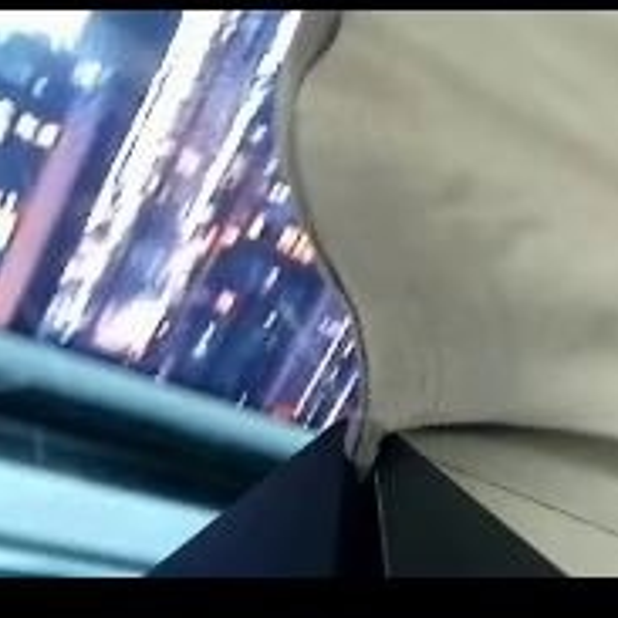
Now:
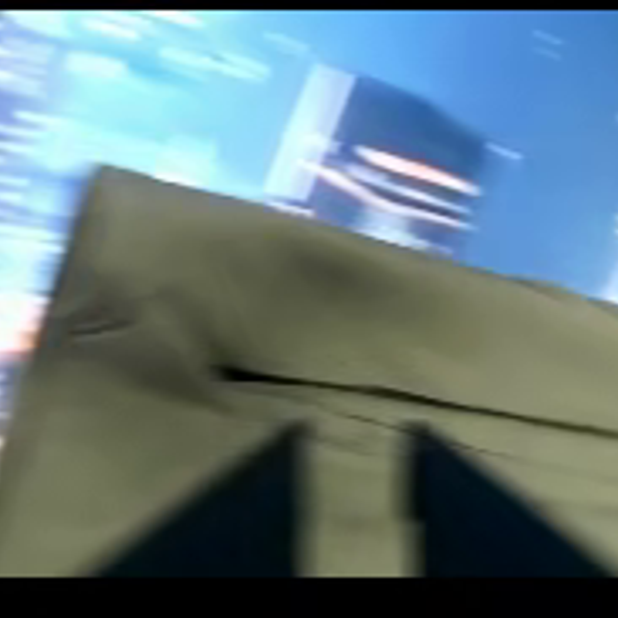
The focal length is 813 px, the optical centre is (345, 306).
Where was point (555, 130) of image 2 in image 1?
out of view
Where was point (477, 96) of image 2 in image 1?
out of view
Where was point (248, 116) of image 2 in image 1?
out of view
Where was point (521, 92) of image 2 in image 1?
out of view
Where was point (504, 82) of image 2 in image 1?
out of view
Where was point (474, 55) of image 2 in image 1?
out of view
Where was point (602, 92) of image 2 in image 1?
out of view
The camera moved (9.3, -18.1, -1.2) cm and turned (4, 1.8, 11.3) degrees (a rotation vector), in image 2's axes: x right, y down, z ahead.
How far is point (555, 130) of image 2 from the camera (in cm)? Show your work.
In image 1: out of view, so can't triangulate
Estimated depth: about 28.2 cm
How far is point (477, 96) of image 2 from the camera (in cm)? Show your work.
In image 1: out of view, so can't triangulate
Estimated depth: about 26.5 cm
